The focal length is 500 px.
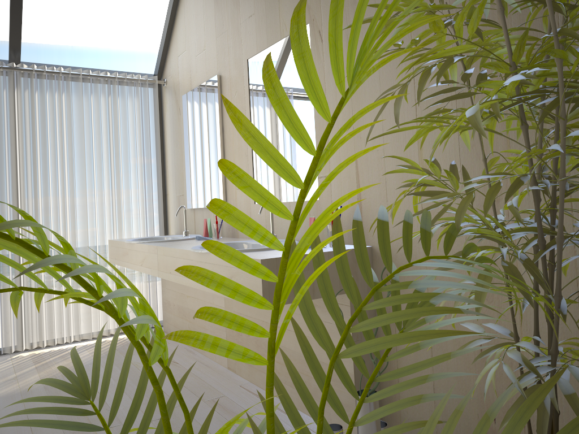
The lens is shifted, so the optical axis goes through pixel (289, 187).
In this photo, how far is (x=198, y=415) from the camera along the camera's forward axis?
2.36m

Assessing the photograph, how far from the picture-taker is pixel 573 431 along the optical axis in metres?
0.42

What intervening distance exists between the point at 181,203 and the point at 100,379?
4.79 ft

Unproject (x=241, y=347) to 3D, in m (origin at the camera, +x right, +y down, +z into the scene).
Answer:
(-0.04, 0.14, 0.44)

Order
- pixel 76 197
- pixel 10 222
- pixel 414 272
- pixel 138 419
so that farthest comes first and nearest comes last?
pixel 76 197, pixel 138 419, pixel 414 272, pixel 10 222

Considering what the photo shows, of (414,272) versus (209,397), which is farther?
(209,397)

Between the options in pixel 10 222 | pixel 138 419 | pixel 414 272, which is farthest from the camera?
pixel 138 419

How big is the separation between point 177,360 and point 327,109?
3.17 meters

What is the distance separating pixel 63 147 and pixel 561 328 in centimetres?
347

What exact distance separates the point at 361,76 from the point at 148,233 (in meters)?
3.93

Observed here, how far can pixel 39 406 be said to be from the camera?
2570 millimetres

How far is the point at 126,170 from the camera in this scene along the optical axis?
158 inches

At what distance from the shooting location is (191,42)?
372 cm

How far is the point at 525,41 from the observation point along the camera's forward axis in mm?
823

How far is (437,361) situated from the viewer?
1.97 feet

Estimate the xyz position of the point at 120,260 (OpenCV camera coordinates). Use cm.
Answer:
(-119, 52, 353)

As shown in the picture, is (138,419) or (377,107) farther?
(138,419)

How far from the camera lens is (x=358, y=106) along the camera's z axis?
2.14m

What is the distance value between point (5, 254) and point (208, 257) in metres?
2.13

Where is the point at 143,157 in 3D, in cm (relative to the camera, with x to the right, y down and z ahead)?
(-119, -24, 408)

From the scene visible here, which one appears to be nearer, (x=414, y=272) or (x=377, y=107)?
(x=414, y=272)

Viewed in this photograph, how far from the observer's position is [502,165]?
113 centimetres

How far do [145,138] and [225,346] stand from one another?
392cm
